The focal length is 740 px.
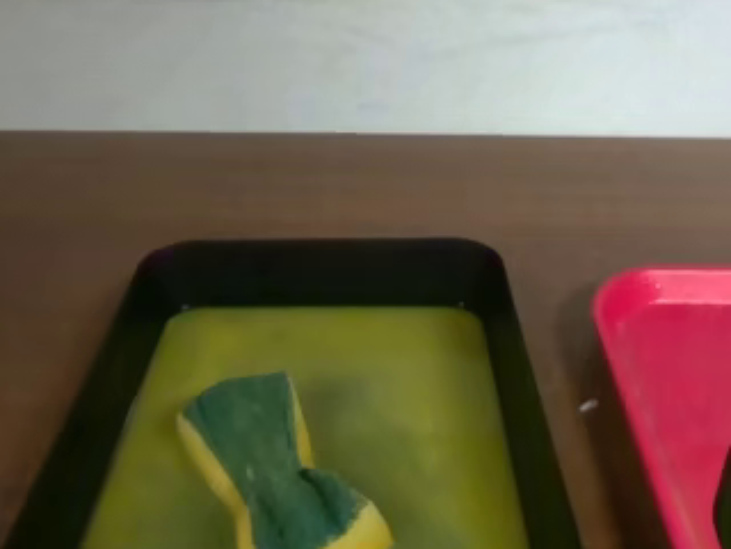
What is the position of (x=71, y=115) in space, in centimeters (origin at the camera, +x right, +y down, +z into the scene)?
(-25.6, -13.9, 63.5)

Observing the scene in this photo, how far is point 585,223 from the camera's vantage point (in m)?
0.492

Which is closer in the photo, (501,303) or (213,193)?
(501,303)

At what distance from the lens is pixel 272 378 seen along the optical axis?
32.3 cm

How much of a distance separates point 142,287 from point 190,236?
0.105m

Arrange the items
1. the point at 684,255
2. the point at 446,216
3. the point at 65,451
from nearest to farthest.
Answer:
the point at 65,451
the point at 684,255
the point at 446,216

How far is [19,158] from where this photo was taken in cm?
59.5

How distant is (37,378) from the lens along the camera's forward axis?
372 millimetres

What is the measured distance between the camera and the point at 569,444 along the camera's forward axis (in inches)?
13.03

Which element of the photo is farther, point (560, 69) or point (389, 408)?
point (560, 69)

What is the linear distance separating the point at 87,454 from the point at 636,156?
1.481 feet

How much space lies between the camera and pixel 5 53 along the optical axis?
23.98 inches

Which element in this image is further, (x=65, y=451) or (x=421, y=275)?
(x=421, y=275)

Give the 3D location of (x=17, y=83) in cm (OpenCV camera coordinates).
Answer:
(-30.0, -16.4, 62.3)

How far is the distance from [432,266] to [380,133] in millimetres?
251

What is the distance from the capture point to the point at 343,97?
0.608 metres

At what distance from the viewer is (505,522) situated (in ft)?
0.967

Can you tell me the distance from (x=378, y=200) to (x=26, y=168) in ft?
0.942

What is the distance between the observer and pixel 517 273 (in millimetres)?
444

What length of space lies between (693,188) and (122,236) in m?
0.400

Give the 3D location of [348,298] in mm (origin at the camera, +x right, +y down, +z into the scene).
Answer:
(-10, 13, 412)

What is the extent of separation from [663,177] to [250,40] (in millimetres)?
337

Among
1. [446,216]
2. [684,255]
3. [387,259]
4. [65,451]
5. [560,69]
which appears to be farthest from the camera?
[560,69]
